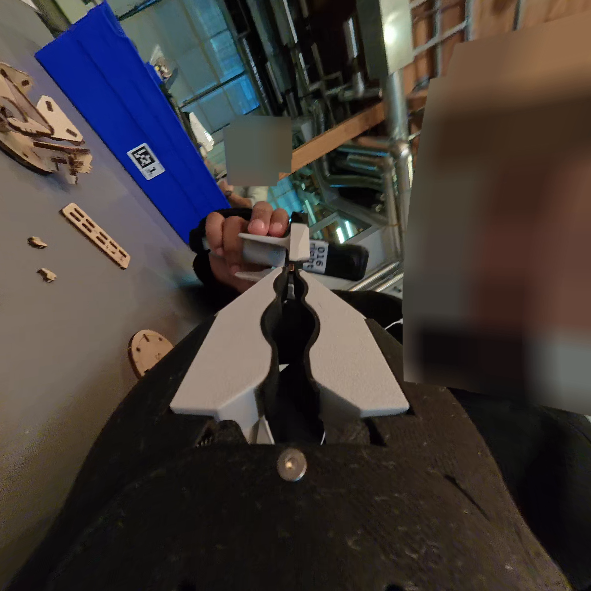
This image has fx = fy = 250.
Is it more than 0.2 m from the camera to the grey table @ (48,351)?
No
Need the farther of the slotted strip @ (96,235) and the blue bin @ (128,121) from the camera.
The blue bin
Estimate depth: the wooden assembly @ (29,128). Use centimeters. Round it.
About 14 cm
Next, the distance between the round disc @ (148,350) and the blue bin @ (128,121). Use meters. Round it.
About 0.34 m
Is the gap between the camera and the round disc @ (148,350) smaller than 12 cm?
No
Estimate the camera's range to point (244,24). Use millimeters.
About 4681 mm
